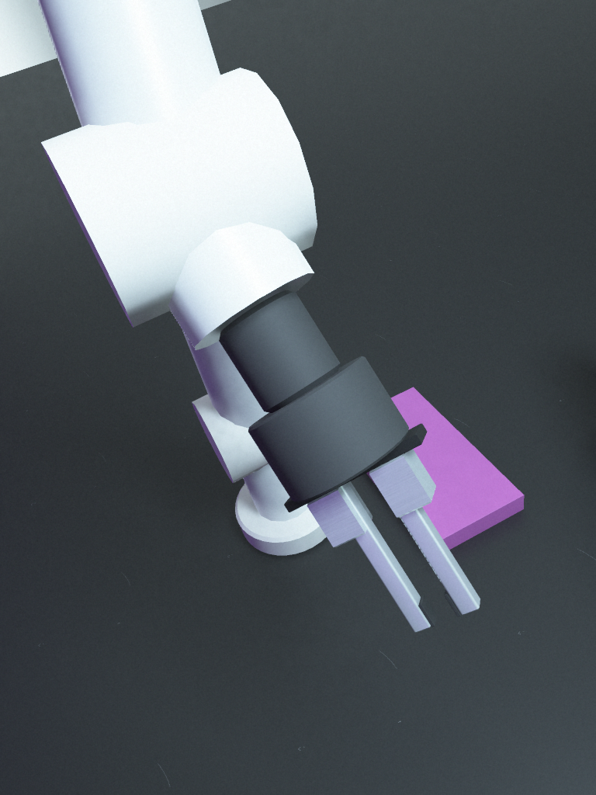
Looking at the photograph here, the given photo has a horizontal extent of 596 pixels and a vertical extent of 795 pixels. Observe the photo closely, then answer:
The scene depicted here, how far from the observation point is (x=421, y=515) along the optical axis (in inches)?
12.88

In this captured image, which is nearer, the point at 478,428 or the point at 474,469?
the point at 474,469

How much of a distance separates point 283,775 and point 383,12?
3076 mm

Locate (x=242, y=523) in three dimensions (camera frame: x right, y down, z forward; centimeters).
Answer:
(-6.8, 15.5, 75.7)

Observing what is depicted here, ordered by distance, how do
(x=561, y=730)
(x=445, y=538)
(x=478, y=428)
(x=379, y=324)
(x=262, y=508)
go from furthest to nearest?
(x=379, y=324)
(x=478, y=428)
(x=262, y=508)
(x=445, y=538)
(x=561, y=730)

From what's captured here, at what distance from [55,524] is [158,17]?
743mm

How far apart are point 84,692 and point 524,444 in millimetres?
599

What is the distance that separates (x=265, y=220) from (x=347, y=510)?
15.7cm

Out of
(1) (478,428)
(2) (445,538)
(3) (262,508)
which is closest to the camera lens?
(2) (445,538)

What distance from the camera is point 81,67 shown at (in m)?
0.290

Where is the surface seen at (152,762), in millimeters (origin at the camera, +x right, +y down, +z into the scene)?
(-143, 358, 606)

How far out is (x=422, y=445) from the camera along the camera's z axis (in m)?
0.794

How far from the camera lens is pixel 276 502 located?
28.38 inches

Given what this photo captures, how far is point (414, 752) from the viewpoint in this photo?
56.1 centimetres

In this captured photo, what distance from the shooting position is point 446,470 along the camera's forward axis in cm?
75.5

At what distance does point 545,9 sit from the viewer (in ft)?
7.386

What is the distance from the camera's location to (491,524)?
0.712 m

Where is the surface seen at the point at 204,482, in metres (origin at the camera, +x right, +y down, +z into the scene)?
(-0.132, 0.120, 0.870)

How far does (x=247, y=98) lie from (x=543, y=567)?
0.572m

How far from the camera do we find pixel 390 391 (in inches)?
36.37

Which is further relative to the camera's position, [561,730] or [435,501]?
[435,501]

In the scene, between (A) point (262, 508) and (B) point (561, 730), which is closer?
(B) point (561, 730)

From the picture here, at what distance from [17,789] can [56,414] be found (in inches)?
23.43
